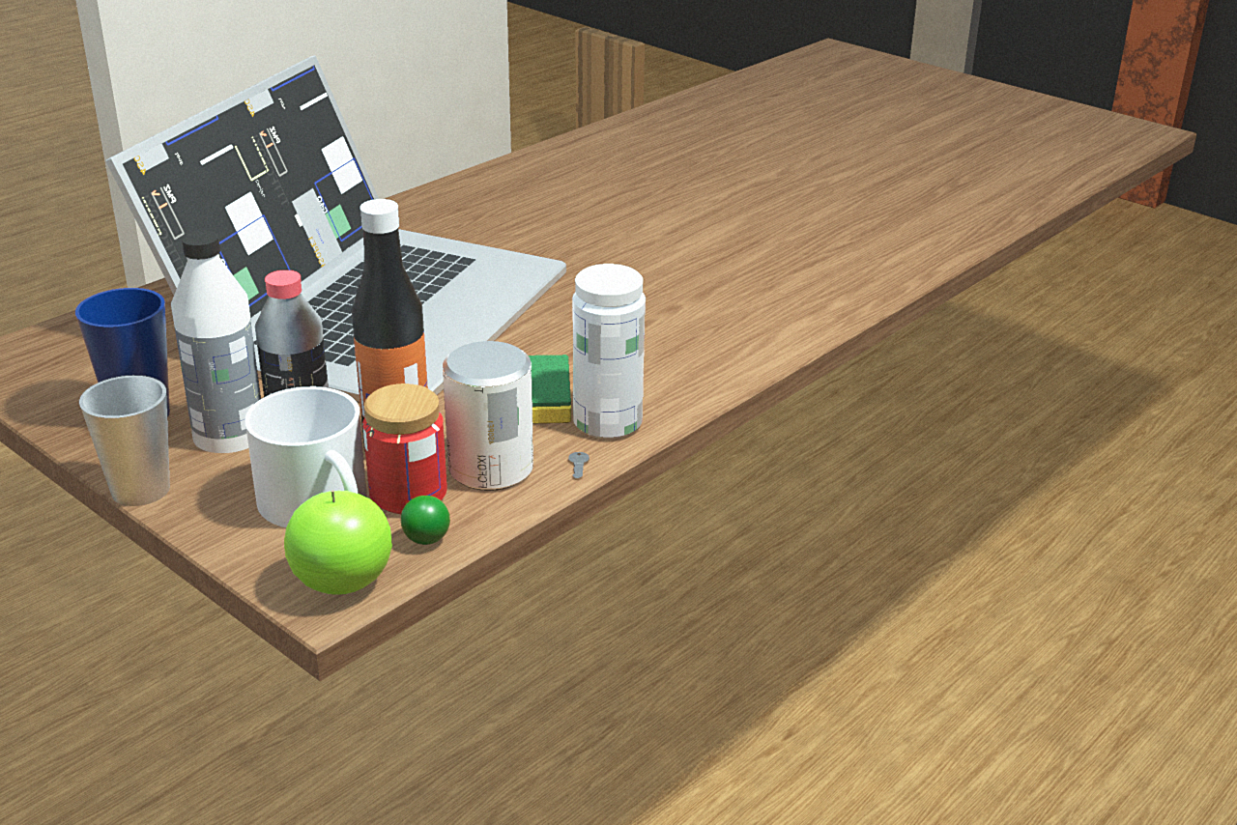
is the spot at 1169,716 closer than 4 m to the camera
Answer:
Yes.
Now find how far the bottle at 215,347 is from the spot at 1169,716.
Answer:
I get 1.6 m.
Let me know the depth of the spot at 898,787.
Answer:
Roughly 2.1 m.
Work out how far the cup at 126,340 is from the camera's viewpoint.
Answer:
Close to 1.3 m.
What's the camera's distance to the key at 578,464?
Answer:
The key at 578,464 sits about 1.3 m away.
